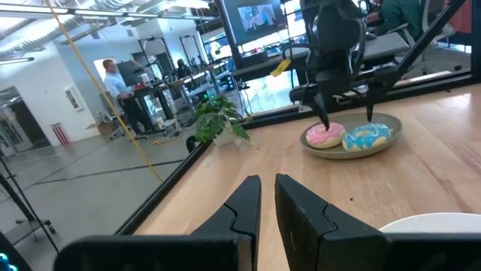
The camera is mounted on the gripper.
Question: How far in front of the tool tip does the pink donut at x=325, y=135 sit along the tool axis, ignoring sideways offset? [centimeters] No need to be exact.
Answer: around 37 cm

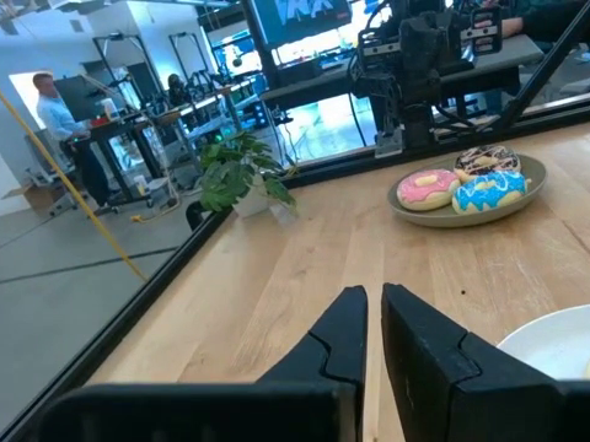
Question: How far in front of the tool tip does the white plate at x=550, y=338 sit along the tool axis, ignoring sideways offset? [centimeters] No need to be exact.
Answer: around 13 cm

